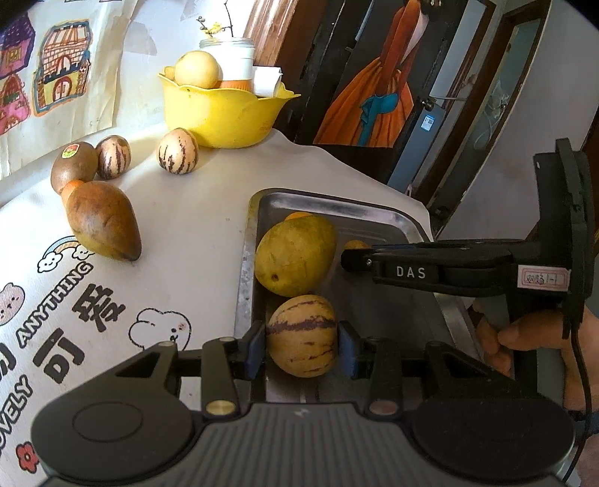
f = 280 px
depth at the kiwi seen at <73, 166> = 185 mm.
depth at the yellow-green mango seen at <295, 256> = 184 mm.
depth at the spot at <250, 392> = 137 mm.
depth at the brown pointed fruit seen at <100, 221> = 152 mm.
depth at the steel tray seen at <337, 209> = 317 mm.
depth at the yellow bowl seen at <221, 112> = 298 mm.
